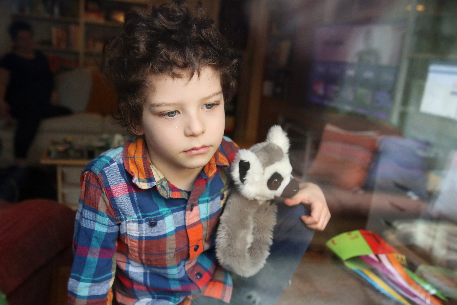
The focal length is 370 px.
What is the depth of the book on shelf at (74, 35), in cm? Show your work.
Opposite edges: (75, 24), (75, 50)
Actual size ~ 22.4 cm
Apparent size = 50 - 24 = 26 px
Depth = focal length * actual size / apparent size = 370 * 22.4 / 26 = 318.8 cm
